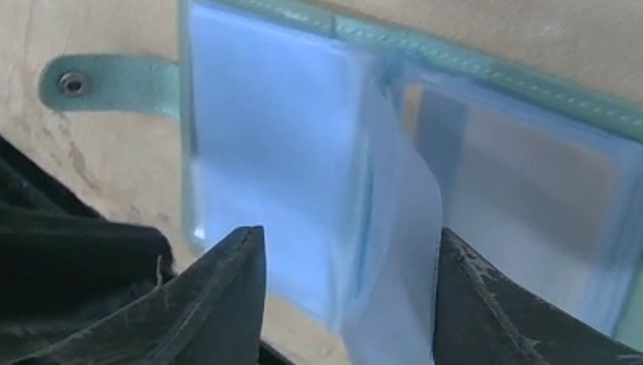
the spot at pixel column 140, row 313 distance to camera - 9 centimeters
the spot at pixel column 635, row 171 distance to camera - 15 centimeters
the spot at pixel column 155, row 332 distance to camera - 9 centimeters
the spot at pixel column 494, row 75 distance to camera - 16 centimeters
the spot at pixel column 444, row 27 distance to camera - 17 centimeters
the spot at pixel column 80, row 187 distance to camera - 31 centimeters
